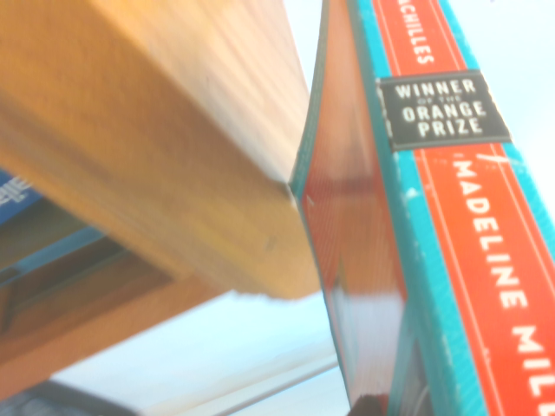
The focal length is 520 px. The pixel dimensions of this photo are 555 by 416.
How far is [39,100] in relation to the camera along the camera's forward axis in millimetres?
200

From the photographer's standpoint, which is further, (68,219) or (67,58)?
(68,219)

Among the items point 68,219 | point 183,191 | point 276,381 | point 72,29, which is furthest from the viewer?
point 276,381

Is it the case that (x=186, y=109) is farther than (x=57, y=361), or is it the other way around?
(x=57, y=361)

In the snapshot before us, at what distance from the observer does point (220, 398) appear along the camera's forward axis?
1.21 metres

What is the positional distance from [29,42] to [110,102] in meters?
0.04

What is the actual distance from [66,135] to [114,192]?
38 mm

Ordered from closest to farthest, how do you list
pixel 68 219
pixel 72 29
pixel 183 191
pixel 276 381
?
pixel 72 29, pixel 183 191, pixel 68 219, pixel 276 381

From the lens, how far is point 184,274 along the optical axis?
0.33m

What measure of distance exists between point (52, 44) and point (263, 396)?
3.588 ft

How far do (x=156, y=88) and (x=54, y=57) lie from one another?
1.44 inches

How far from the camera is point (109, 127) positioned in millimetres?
214

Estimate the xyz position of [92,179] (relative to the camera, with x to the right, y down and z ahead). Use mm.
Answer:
(-84, -10, 238)

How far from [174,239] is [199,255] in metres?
0.02

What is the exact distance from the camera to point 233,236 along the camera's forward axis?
279 millimetres

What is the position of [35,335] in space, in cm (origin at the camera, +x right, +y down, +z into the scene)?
(-17.2, 9.4, 37.6)

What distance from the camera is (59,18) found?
0.18 meters

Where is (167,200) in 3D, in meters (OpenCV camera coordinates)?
(-0.053, -0.001, 0.250)

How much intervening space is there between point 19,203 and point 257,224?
0.19 metres

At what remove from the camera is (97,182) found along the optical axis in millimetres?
239

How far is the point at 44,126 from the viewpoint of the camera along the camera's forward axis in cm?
21.1

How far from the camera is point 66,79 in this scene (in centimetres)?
19.4

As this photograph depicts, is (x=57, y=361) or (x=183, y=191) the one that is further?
(x=57, y=361)
